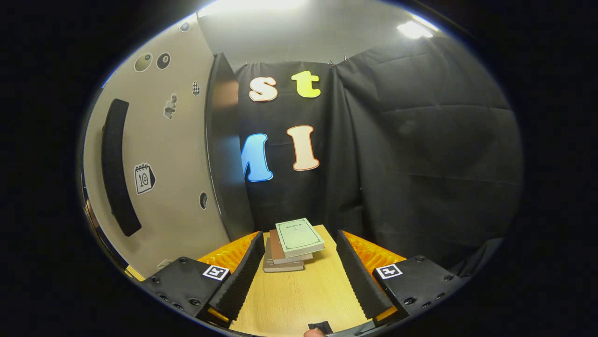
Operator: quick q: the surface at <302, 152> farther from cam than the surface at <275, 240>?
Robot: yes
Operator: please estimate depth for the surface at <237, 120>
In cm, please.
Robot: 60.7
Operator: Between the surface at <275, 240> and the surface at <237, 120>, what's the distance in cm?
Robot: 63.4
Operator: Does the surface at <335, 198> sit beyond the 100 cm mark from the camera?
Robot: no
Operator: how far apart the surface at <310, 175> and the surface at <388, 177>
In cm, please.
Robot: 43.0
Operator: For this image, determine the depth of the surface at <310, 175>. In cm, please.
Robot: 85.4
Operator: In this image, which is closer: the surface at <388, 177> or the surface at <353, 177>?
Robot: surface at <388, 177>
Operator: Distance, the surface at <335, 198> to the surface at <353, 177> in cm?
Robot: 17.9
